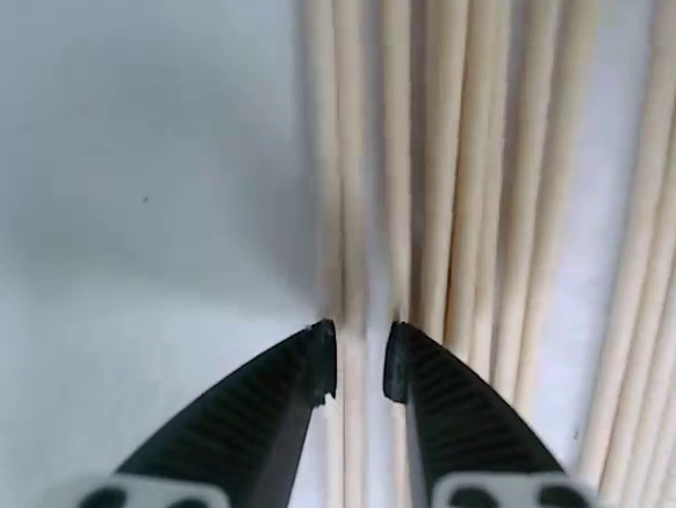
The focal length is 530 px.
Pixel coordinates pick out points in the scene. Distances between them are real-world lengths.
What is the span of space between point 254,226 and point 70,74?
2.13 inches

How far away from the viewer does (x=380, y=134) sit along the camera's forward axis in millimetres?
123

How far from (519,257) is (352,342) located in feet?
0.160

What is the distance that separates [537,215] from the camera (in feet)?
0.438

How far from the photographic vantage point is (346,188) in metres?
0.125

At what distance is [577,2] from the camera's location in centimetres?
11.5

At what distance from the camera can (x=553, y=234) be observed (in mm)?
135

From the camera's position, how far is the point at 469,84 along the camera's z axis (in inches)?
4.66

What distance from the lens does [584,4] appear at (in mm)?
115

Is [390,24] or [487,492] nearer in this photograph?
[487,492]

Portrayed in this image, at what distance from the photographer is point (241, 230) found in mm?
136

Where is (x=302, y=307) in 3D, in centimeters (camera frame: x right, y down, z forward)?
(-1.0, 1.5, 14.5)

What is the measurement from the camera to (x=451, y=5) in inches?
4.35

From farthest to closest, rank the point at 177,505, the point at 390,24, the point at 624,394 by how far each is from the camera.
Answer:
the point at 624,394 > the point at 390,24 > the point at 177,505

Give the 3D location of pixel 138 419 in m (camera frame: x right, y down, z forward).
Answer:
(-0.058, 0.048, 0.155)

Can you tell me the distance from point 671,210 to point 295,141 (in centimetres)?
9.6

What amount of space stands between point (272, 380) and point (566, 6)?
0.336 ft

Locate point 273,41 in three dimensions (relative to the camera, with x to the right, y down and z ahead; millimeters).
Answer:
(-15, -49, 120)

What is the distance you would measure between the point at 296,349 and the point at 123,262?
0.177 feet

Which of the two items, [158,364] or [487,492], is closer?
[487,492]

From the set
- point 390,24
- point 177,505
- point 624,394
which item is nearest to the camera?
point 177,505

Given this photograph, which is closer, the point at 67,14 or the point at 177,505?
the point at 177,505

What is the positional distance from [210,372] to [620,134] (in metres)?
0.124
